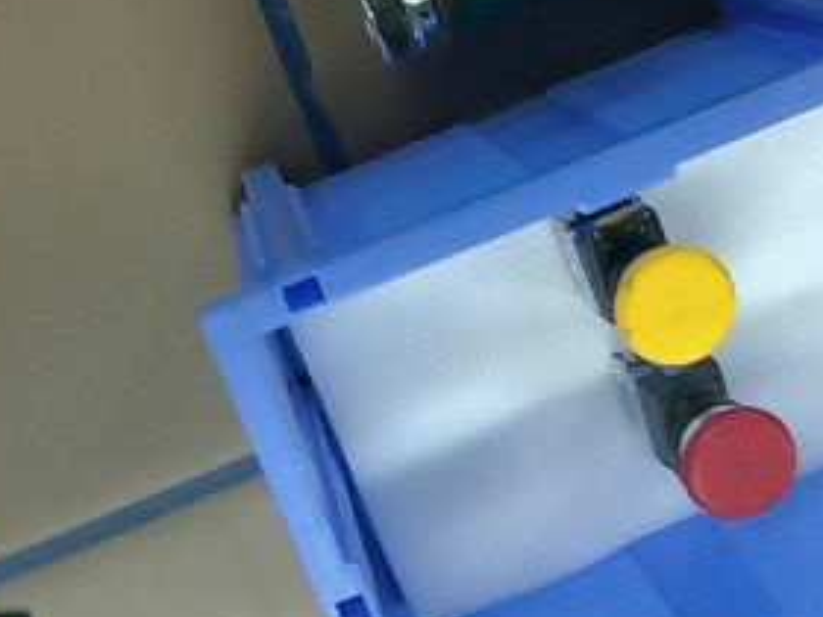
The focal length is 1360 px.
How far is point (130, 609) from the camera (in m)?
0.53
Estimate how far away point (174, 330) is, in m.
0.51
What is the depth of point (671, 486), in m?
0.53
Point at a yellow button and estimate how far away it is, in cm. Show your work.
Pixel: (677, 301)
Edges: (621, 332), (731, 277)
Size in the image = √((731 − 621)² + (332 − 277)²) = 123 px
Actual size ≈ 3.9 cm
Depth = focal length × actual size / size in the image = 1360 × 3.9 / 123 = 43.1 cm
